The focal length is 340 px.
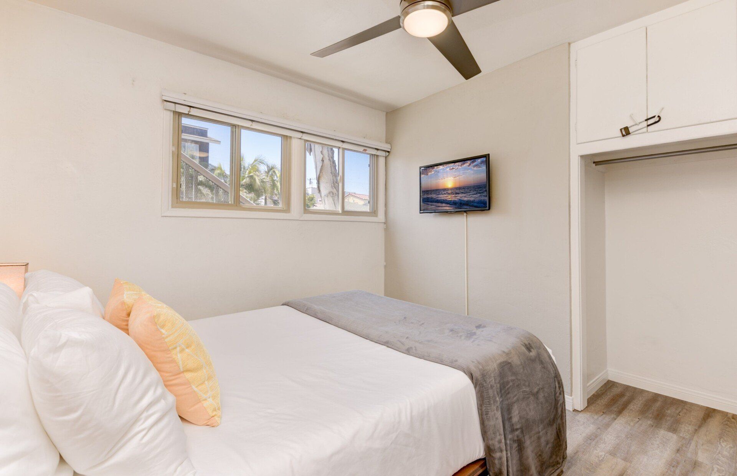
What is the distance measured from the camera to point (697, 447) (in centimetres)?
203

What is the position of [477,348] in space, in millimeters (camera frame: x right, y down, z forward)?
(511, 516, 1603)

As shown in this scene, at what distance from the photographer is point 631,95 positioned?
93.4 inches

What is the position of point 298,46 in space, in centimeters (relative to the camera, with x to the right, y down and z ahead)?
(-56, -153, 274)

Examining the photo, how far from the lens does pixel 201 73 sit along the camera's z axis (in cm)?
288

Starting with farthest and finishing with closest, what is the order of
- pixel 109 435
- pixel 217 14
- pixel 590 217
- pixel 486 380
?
pixel 590 217 → pixel 217 14 → pixel 486 380 → pixel 109 435

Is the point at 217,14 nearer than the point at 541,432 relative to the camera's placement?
No

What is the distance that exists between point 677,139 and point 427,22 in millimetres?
1787

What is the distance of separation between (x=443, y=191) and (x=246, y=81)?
6.99ft

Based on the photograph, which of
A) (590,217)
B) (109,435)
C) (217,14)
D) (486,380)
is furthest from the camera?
(590,217)

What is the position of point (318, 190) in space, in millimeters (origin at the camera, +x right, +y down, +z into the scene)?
(-550, -520, 3793)

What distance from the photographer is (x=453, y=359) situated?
4.91 feet

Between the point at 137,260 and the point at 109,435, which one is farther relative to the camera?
the point at 137,260

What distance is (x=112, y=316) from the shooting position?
1.24 meters

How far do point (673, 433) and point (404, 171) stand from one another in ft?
10.2

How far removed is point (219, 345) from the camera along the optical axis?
1.77 m

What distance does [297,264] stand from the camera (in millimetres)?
3443

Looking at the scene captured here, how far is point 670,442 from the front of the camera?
209 centimetres

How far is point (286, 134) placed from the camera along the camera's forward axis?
337 centimetres

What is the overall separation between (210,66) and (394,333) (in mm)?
2681

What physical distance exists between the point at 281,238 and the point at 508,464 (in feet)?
8.48

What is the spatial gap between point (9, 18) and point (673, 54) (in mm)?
4230

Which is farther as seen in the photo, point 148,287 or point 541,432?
point 148,287
